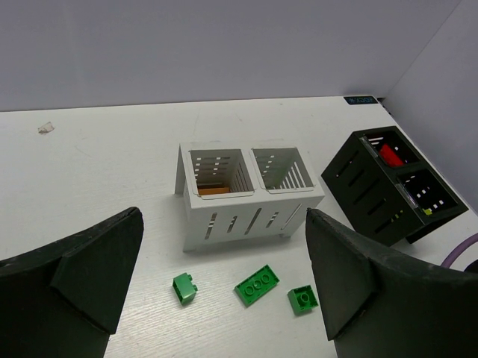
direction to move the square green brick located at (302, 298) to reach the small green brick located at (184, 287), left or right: left
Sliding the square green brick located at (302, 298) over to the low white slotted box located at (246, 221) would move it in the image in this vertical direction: up.
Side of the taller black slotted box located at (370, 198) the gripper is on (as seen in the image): left
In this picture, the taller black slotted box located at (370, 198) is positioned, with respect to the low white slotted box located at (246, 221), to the right.
